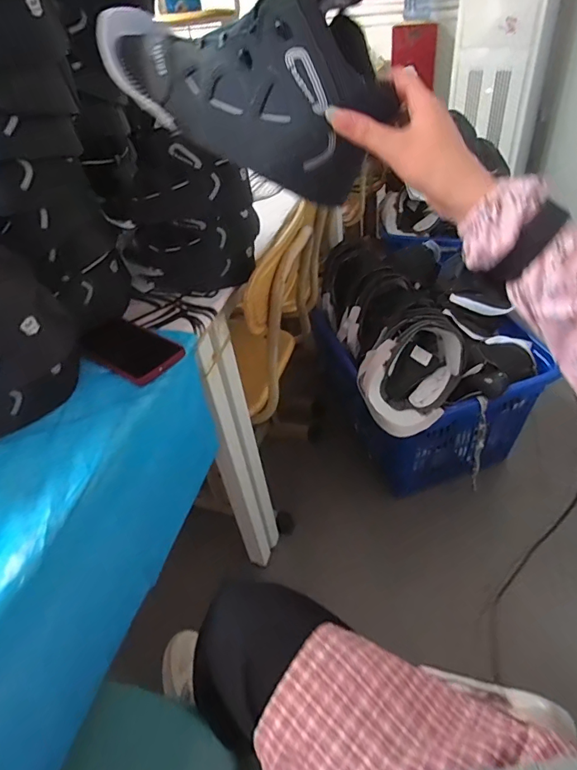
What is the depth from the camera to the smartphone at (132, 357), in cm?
60.6
